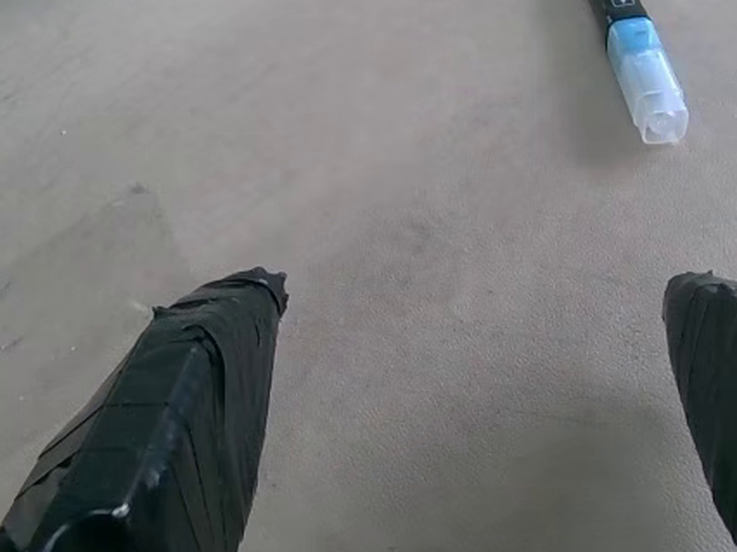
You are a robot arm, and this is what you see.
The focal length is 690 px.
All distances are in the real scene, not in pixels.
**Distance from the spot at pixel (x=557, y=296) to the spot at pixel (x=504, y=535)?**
42 millimetres.

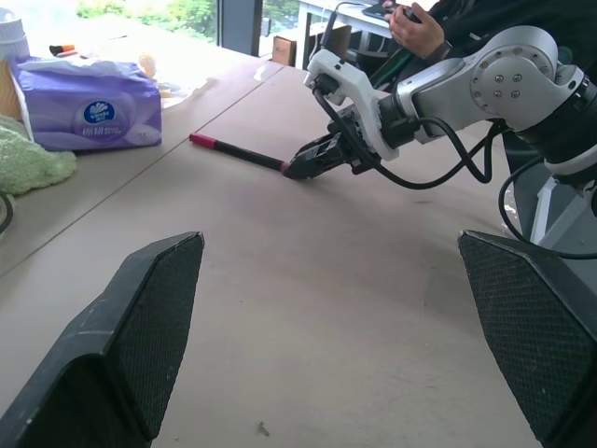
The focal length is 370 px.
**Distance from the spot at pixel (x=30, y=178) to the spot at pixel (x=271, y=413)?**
267 millimetres.

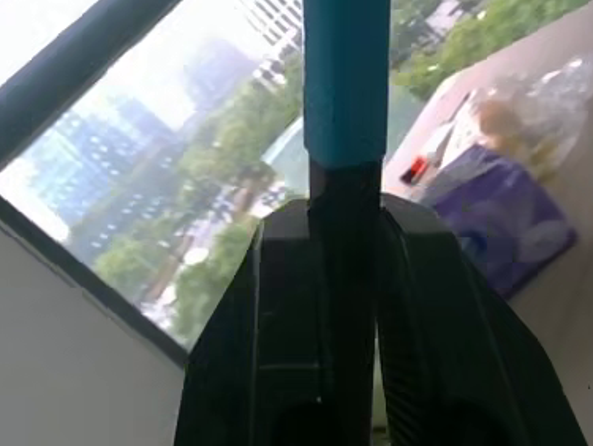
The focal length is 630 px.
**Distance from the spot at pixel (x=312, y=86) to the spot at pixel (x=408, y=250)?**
25 millimetres.

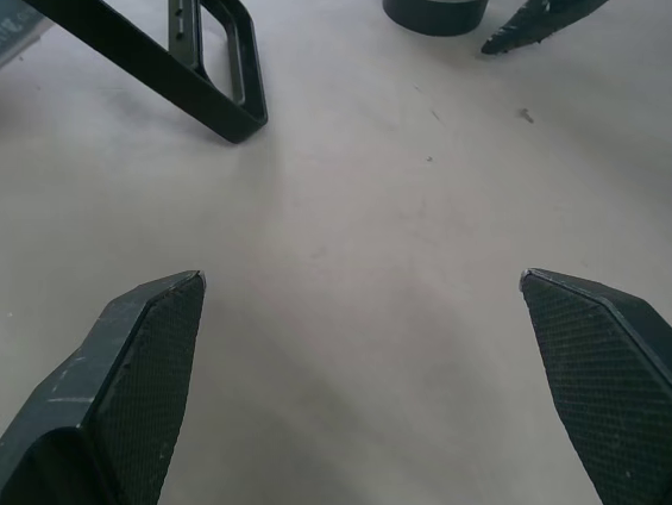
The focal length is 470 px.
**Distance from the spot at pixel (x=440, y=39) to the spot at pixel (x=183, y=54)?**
124 millimetres.

